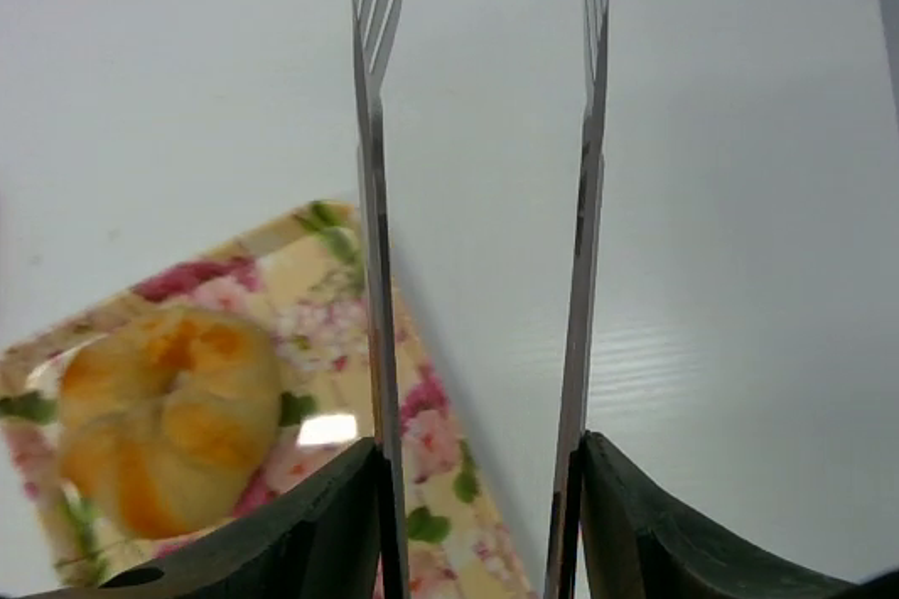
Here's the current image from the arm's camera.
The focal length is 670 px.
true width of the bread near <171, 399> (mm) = 98
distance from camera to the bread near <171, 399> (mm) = 300
